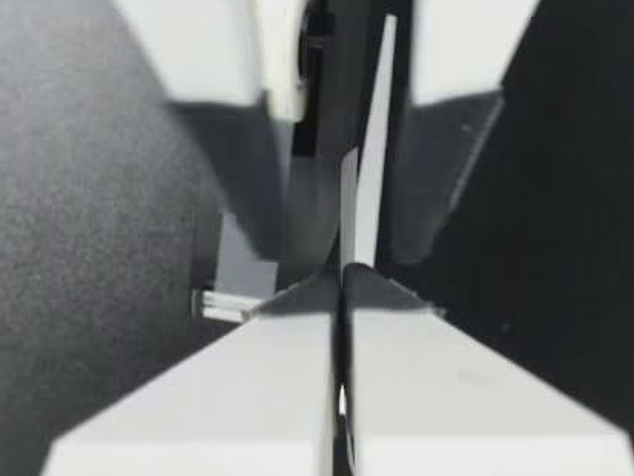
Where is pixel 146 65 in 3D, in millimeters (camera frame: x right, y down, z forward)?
(-63, -64, 366)

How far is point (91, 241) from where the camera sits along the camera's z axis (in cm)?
38.0

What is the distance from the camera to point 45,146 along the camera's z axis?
377 mm

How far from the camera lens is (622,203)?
0.344 meters

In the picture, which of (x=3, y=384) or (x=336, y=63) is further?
(x=3, y=384)

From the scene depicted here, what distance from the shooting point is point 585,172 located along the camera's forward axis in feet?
1.131

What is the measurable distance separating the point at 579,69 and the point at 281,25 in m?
0.111

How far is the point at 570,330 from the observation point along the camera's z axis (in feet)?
1.159

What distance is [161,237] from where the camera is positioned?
14.76 inches

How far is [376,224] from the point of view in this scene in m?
0.359

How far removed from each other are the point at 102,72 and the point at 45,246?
0.071 metres

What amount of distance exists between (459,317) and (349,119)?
3.56 inches

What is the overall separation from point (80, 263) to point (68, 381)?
0.160ft

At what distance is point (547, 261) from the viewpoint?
1.153ft

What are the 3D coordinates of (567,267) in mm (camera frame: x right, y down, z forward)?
(90, 11, 351)

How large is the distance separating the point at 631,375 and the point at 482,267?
67 mm

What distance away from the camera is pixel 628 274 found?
347 mm

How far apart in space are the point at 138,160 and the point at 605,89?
0.561 feet

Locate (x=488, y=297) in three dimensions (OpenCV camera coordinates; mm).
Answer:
(63, 22, 357)
